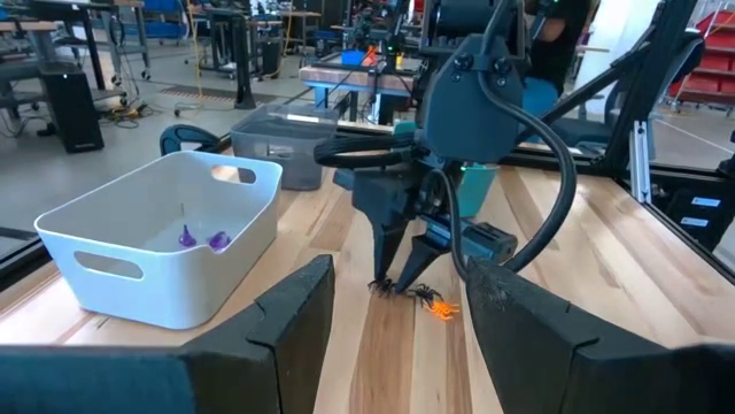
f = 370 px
<question>A person stands in front of the camera, facing it. Which of their hands, right or left, is nearer to the white rectangular plastic bin located at column 154, row 282?</question>
<answer>right</answer>
<question>Would rotating the camera to the right push the white rectangular plastic bin located at column 154, row 282 further from the centre of view?</question>
<answer>yes</answer>
